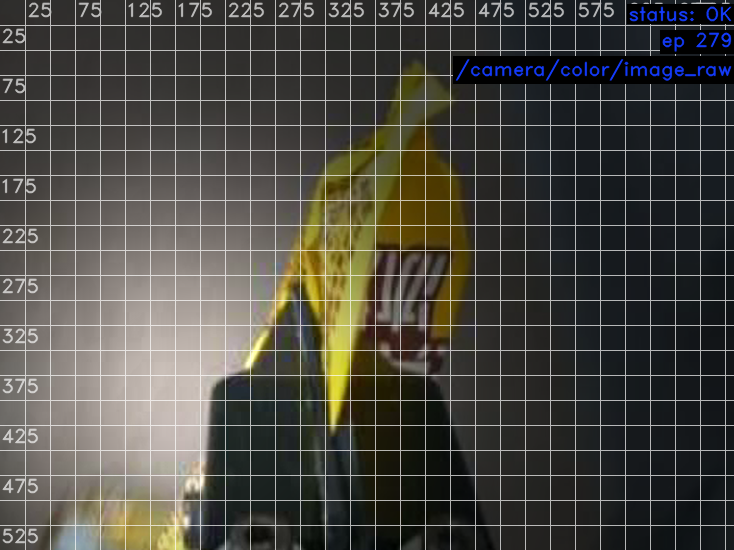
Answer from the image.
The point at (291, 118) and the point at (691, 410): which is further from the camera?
point at (291, 118)
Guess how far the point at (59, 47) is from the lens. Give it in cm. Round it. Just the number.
71
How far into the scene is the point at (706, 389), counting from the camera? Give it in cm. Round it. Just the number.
24
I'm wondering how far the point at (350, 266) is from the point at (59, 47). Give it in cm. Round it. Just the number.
68
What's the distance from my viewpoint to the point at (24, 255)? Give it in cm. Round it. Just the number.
60
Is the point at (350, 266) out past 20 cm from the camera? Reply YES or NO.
NO
